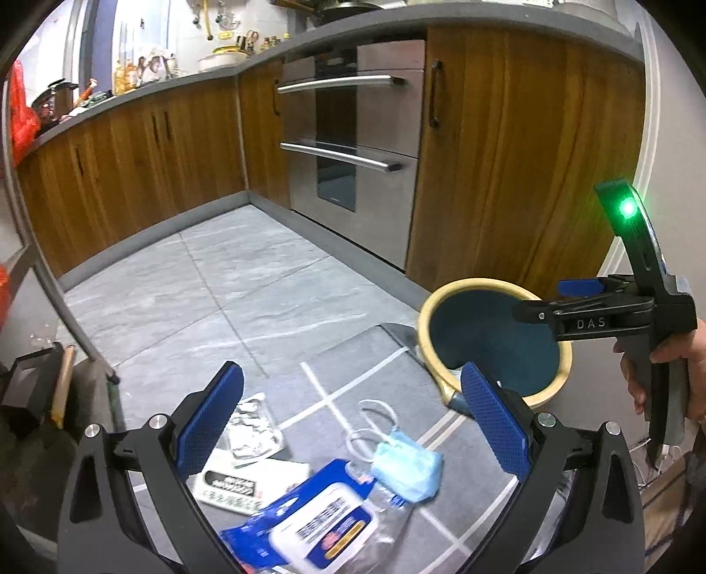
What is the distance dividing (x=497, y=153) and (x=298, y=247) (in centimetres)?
82.1

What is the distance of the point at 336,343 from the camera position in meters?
0.698

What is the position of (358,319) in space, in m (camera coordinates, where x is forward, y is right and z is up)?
(0.765, 0.024, -0.082)

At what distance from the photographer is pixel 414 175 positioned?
22.52 inches

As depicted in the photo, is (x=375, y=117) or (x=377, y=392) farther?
(x=375, y=117)

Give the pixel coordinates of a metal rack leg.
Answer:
[72, 324]

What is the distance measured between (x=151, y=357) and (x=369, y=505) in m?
0.734

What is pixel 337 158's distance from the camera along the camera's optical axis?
2.210 feet

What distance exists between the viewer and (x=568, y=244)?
366mm

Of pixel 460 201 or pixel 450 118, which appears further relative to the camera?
pixel 460 201

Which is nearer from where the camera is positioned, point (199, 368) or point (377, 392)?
point (377, 392)

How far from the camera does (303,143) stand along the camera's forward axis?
2.710ft

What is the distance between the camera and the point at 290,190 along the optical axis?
3.380 feet

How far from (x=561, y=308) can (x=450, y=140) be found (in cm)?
45.0

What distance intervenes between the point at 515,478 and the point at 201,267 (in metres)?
1.133

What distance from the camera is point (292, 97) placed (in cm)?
75.0

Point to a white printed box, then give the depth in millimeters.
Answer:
[238, 484], 219 millimeters

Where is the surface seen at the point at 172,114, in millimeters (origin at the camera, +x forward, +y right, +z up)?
(859, -821, 817)

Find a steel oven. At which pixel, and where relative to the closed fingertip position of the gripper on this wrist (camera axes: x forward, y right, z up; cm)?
[353, 145], offset (53.6, 1.2, 42.7)

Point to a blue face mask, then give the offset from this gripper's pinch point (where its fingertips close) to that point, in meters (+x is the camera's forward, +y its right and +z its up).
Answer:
[408, 468], offset (0.091, 0.059, -0.141)

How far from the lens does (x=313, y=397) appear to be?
0.330 m

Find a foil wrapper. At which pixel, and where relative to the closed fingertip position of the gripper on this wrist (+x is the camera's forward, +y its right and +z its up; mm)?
(254,426), offset (146, -111, -125)

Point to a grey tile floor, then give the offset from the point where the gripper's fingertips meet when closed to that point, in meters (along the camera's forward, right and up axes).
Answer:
(212,282), offset (0.763, -0.495, 0.062)
